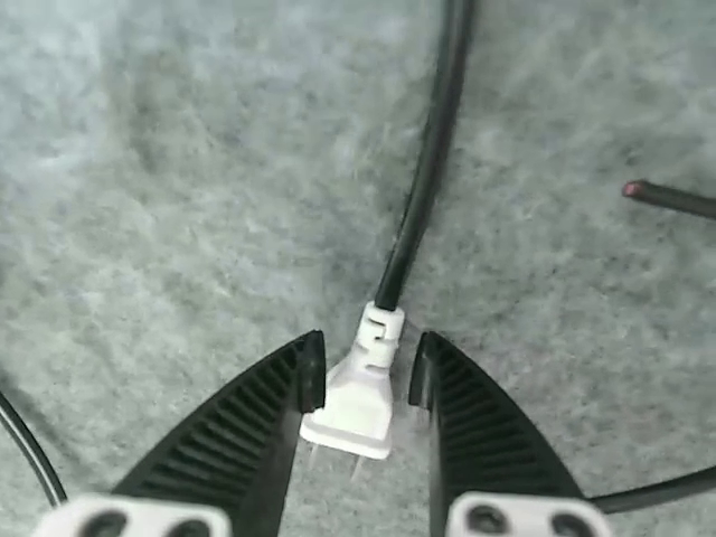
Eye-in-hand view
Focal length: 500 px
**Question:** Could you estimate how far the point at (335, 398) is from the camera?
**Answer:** 12.7cm

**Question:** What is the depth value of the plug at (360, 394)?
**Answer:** 12.5cm

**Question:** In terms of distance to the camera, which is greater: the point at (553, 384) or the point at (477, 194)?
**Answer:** The point at (553, 384)

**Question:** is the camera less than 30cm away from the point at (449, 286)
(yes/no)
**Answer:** Yes

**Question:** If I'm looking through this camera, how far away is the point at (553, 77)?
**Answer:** 10.0cm

